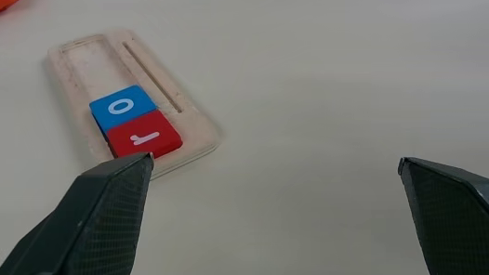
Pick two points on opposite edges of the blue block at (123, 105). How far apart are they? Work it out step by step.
Real size: about 3.2 cm
Edges: (95, 118), (147, 95)
Apparent size = sqrt((147 - 95)^2 + (118 - 95)^2) = 57 px
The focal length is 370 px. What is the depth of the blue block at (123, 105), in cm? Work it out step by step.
Depth = focal length * real size / apparent size = 370 * 3.2 / 57 = 20.8 cm
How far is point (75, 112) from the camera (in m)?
0.23
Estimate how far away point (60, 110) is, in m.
0.23
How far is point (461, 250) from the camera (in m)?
0.07
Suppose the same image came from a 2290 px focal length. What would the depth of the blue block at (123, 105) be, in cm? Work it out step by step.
Depth = focal length * real size / apparent size = 2290 * 3.2 / 57 = 128.6 cm
